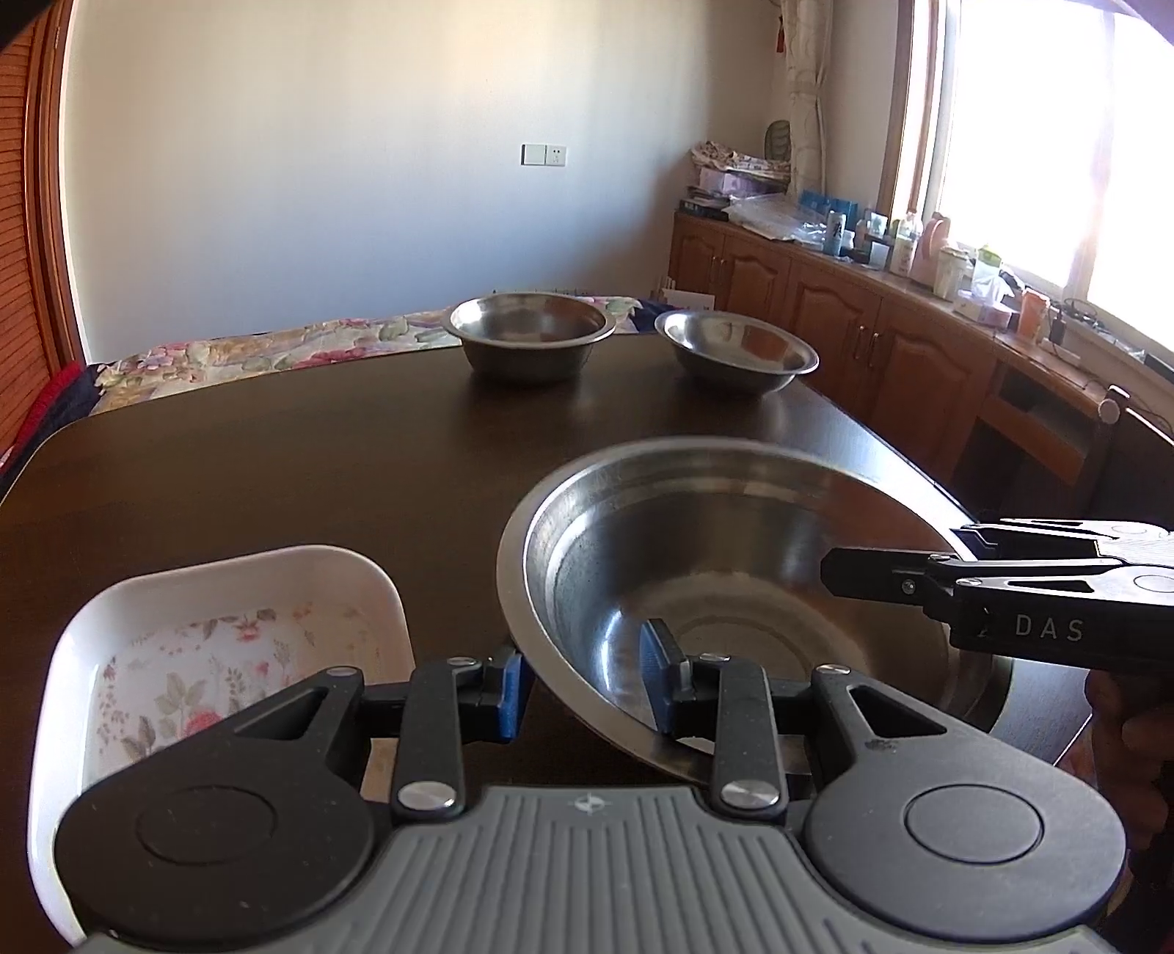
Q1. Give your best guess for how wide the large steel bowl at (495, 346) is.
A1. The large steel bowl at (495, 346) measures 9.8cm across.

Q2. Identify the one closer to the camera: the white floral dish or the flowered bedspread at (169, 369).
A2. The white floral dish and the flowered bedspread differ in depth, and the closer of them is the white floral dish.

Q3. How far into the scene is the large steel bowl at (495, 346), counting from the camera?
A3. The camera is separated from the large steel bowl at (495, 346) by 34.5cm.

